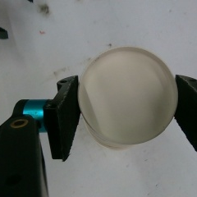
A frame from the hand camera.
Operator: Pick the farther one: the cup at (127, 89) or the spot at pixel (79, 23).
Robot: The spot at pixel (79, 23)
Operator: How much is the distance from the spot at pixel (25, 187) to the cup at (127, 89)?
Robot: 7.2 centimetres
Operator: Let me check the distance from the spot at pixel (184, 38) to the spot at pixel (132, 135).
Robot: 33.0 centimetres
